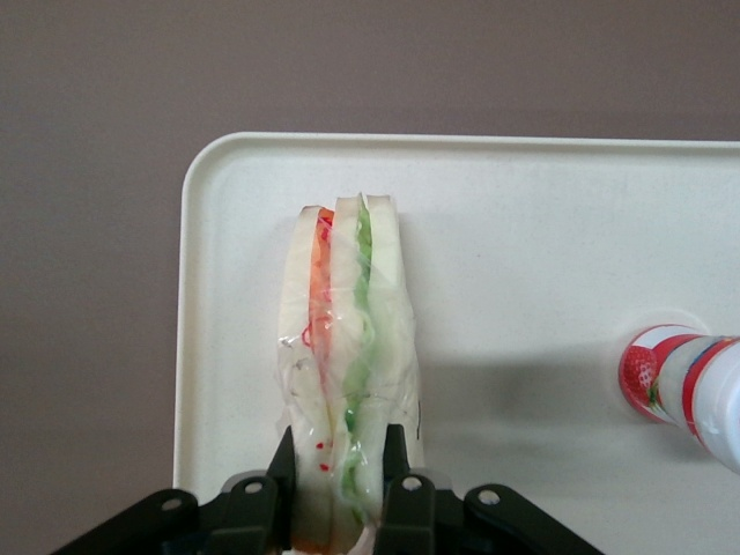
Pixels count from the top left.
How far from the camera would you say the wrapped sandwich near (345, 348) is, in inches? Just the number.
5.3
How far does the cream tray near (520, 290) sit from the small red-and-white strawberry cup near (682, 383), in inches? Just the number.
3.2
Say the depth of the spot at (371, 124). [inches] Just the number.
9.6
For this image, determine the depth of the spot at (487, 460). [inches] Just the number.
9.3
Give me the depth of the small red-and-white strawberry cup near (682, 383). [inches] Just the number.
7.1
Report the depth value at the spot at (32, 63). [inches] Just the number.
10.0
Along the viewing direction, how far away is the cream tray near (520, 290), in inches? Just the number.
9.3
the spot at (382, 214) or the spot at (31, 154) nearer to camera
spot at (382, 214)
